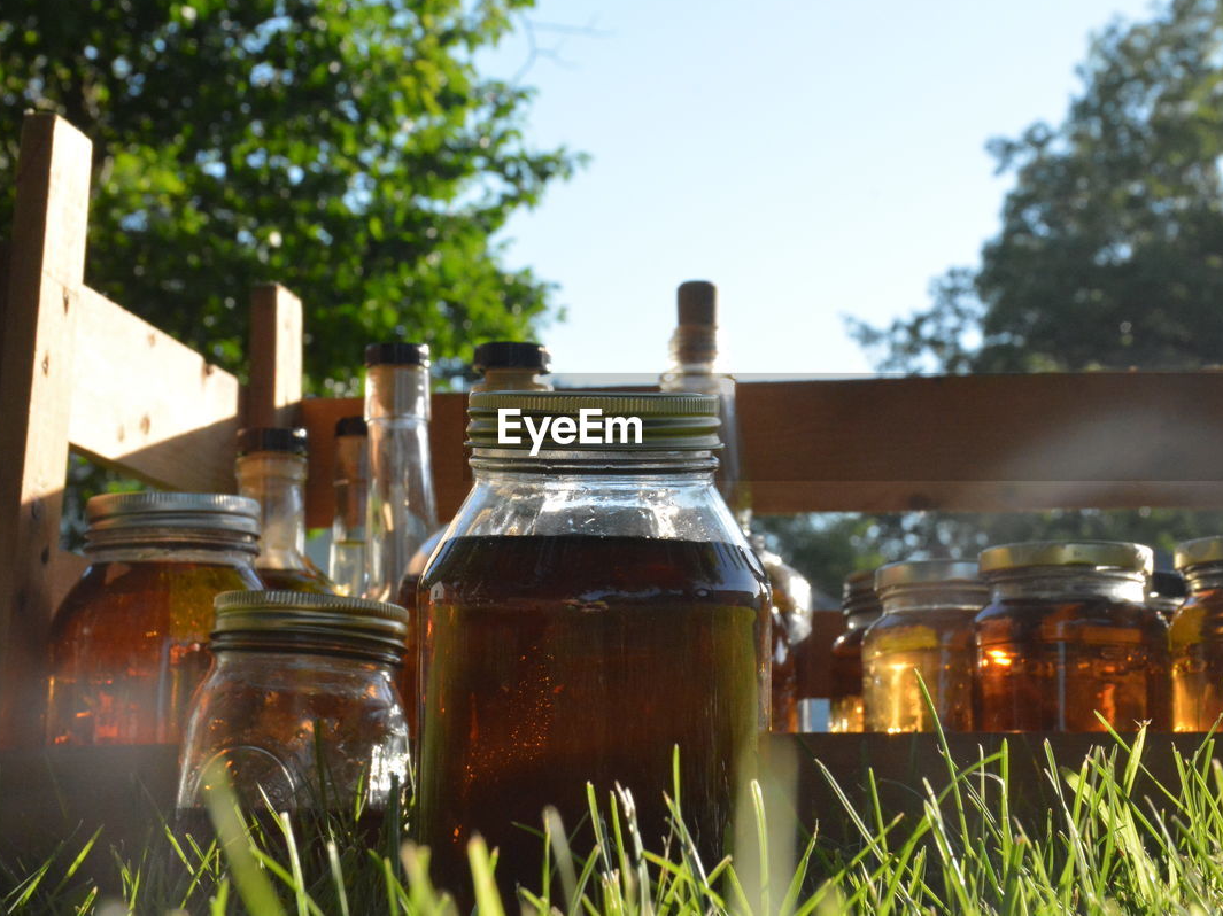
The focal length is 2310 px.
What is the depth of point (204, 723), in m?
0.90
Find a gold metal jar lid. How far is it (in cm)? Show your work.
Position in the image: (310, 619)
Edge pixels: (215, 611), (408, 627)
Apparent span = sqrt((408 - 215)^2 + (627 - 611)^2) = 194 px
True span ≈ 7.4 cm
Depth = focal length * true span / apparent span = 2310 * 7.4 / 194 = 88.1 cm
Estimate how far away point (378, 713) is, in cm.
90.8
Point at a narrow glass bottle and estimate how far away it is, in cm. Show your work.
Position in the image: (734, 488)
Edge pixels: (684, 281), (795, 727)
Apparent span = sqrt((795 - 684)^2 + (727 - 281)^2) = 460 px
True span ≈ 22.8 cm
Depth = focal length * true span / apparent span = 2310 * 22.8 / 460 = 114.5 cm
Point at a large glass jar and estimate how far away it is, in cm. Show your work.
Position in the image: (589, 629)
Edge pixels: (527, 877), (634, 396)
Apparent span = sqrt((634 - 527)^2 + (877 - 396)^2) = 493 px
True span ≈ 17.0 cm
Depth = focal length * true span / apparent span = 2310 * 17.0 / 493 = 79.7 cm
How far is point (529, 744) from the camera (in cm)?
78.9
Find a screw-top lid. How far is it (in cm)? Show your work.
Position in the image: (645, 408)
Edge pixels: (469, 419), (716, 422)
Apparent span = sqrt((716 - 469)^2 + (422 - 419)^2) = 247 px
True span ≈ 8.6 cm
Depth = focal length * true span / apparent span = 2310 * 8.6 / 247 = 80.4 cm
